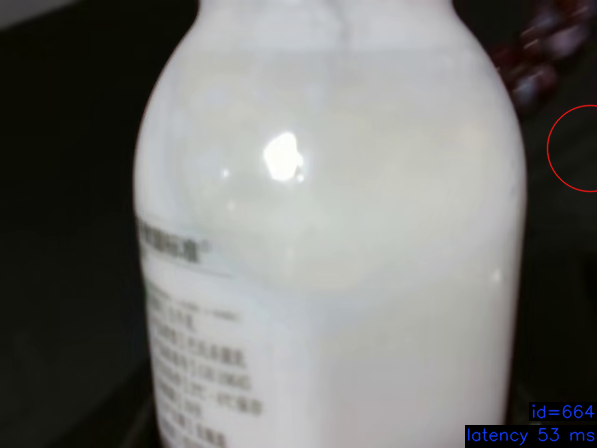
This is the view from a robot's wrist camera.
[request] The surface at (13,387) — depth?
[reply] It's about 0.341 m away.
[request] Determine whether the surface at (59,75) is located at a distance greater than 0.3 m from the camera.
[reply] Yes
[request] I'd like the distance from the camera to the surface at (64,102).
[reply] It's about 0.400 m away.
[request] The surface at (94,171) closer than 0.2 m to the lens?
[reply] No
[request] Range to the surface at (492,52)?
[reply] 0.418 m from the camera.
